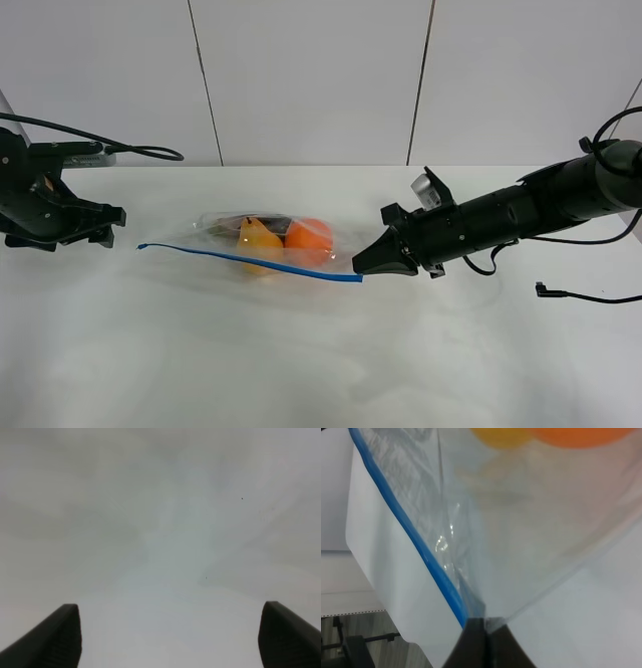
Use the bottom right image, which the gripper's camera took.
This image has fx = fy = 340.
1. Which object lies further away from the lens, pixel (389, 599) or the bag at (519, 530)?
Pixel (389, 599)
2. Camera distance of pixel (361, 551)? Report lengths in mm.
627 millimeters
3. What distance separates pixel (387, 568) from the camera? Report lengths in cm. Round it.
51 centimeters
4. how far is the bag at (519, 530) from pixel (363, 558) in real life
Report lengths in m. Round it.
0.42 meters
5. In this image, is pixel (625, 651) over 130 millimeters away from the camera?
Yep
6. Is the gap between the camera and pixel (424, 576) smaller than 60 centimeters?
Yep
